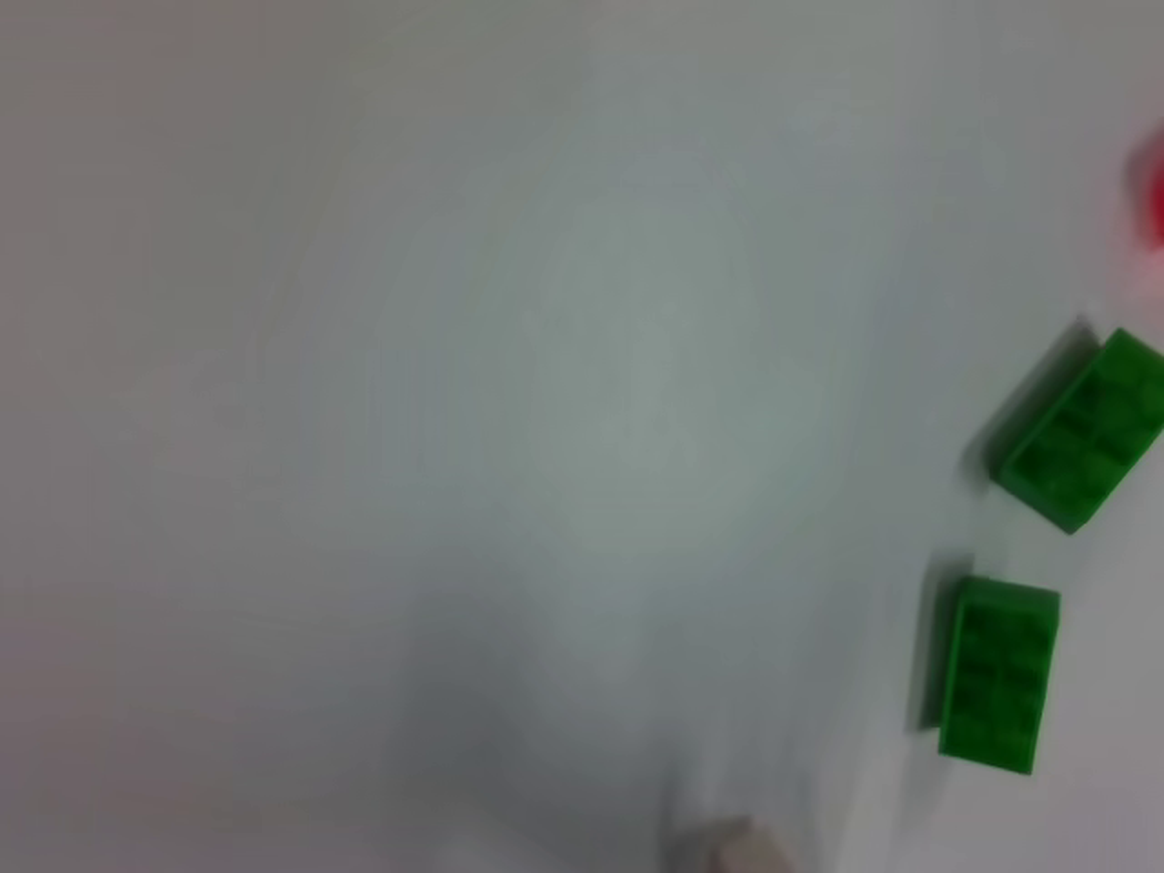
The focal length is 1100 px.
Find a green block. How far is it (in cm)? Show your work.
Location: (1004, 622)
Opposite edges: (982, 762), (1012, 585)
Apparent size = sqrt((1012 - 982)**2 + (762 - 585)**2) = 180 px
Physical size ~ 3.2 cm
Distance = focal length * physical size / apparent size = 1100 * 3.2 / 180 = 19.6 cm
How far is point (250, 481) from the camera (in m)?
0.122
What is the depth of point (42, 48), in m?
0.100
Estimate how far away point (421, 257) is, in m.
0.124
